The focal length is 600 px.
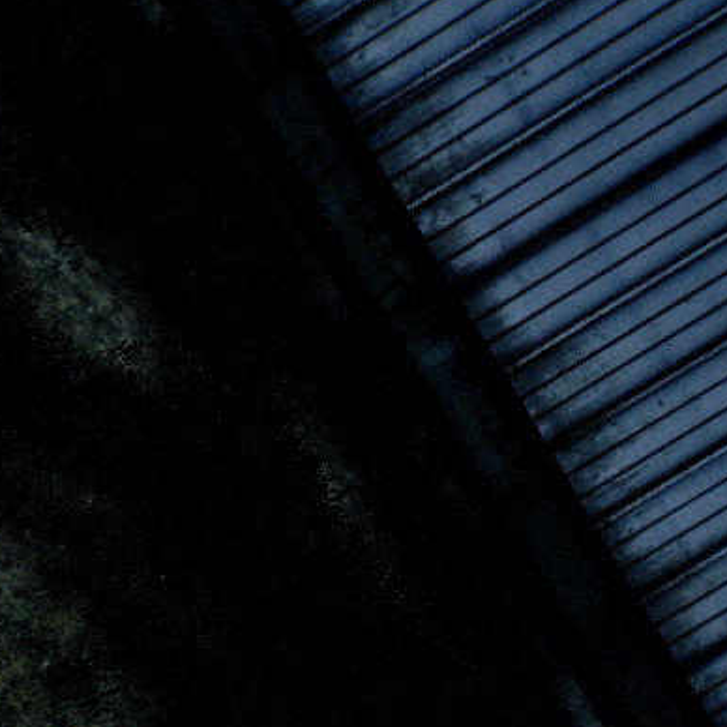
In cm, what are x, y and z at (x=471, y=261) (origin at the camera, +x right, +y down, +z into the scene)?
(172, -151, 950)

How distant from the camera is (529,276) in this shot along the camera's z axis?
9.45 meters

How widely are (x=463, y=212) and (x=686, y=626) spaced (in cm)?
759

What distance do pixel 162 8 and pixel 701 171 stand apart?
27.9 ft

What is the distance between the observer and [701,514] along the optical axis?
9.09m

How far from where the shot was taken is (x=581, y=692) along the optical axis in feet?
29.4

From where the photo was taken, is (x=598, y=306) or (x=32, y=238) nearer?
(x=32, y=238)

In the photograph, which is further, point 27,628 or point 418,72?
point 418,72

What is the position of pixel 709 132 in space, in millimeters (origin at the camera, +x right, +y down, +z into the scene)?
(5390, -3505, 9449)

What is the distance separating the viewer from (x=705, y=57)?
9520 mm

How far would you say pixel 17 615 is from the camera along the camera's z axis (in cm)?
287

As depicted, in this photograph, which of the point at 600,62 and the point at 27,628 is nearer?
the point at 27,628

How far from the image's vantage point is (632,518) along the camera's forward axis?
9136 mm

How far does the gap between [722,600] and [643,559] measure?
4.92 ft

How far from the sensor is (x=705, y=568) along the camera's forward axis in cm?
903

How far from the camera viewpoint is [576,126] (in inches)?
376

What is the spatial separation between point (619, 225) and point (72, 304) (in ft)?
26.0

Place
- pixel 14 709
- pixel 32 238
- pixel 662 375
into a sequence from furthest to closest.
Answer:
pixel 662 375, pixel 32 238, pixel 14 709

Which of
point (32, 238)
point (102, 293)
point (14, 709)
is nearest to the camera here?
point (14, 709)

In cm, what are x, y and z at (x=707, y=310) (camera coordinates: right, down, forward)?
(546, -79, 928)

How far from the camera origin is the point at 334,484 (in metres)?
6.98

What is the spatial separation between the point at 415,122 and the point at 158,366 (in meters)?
6.37

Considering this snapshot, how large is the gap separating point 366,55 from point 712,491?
869cm
